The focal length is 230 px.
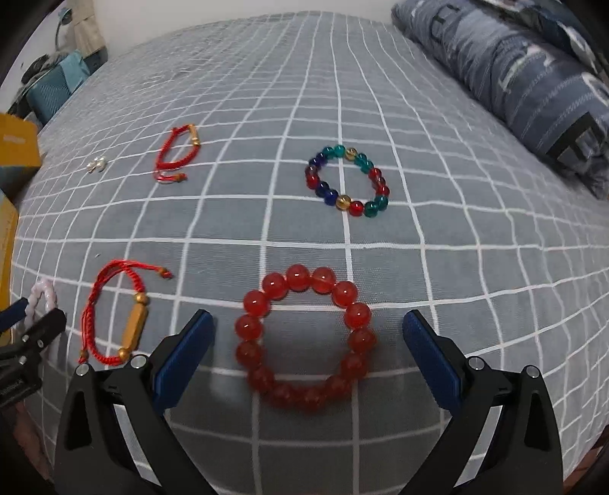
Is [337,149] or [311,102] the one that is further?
[311,102]

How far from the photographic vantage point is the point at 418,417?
89 mm

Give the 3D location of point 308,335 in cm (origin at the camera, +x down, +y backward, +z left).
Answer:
(4.4, -11.2, 0.1)

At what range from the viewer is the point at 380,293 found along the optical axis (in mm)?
124

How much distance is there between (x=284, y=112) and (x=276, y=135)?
54 millimetres

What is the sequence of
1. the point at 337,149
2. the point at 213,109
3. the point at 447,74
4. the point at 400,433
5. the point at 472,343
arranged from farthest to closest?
the point at 447,74 > the point at 213,109 > the point at 337,149 > the point at 472,343 > the point at 400,433

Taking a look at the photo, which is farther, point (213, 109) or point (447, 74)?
point (447, 74)

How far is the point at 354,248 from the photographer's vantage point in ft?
0.45

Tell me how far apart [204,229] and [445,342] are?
14.4 centimetres

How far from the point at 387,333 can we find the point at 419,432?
0.202ft

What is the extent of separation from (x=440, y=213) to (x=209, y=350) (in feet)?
0.56

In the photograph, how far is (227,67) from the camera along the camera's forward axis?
1.130 feet

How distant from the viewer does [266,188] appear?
6.16 inches

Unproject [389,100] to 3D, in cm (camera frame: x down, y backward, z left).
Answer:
(-19.9, -25.9, -10.6)

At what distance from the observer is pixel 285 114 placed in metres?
0.22

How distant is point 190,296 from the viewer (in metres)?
0.12

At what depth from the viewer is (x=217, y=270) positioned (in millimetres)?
125
